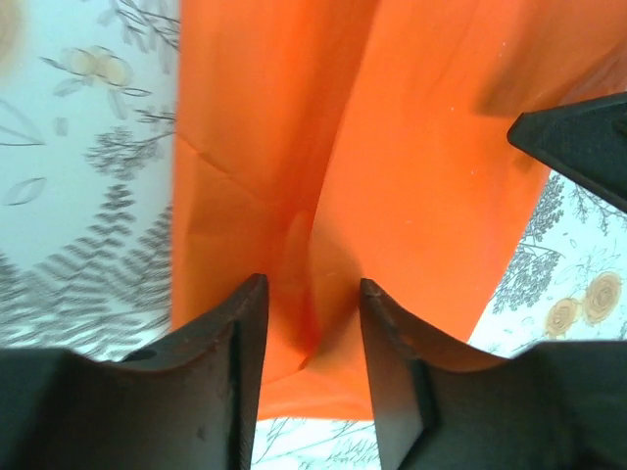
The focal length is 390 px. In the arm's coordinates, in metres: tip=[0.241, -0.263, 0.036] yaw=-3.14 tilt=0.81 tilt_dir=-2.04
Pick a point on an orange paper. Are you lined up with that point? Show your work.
Orange paper: pixel (345, 154)
Spot straight below the gripper: (294, 272)
Gap right in the picture ≈ 0.021 m
Gap up in the picture ≈ 0.050 m
Picture right, in the arm's axes = (cos(yaw), sin(yaw)) = (cos(-3.14), sin(-3.14)) = (-1.000, -0.002)
Picture up, in the arm's axes = (-sin(yaw), cos(yaw)) = (0.002, -1.000)
Move = gap right * picture right + gap up * picture up = 0.021 * (-1.000, -0.002) + 0.050 * (0.002, -1.000) = (-0.021, -0.050) m
Goal = tip + move = (0.241, -0.263) + (-0.021, -0.050) = (0.220, -0.313) m
Length of the move = sqrt((-0.021)^2 + (-0.050)^2) = 0.054 m
Lined up (within 0.02 m)? 0.054 >= 0.02, so no
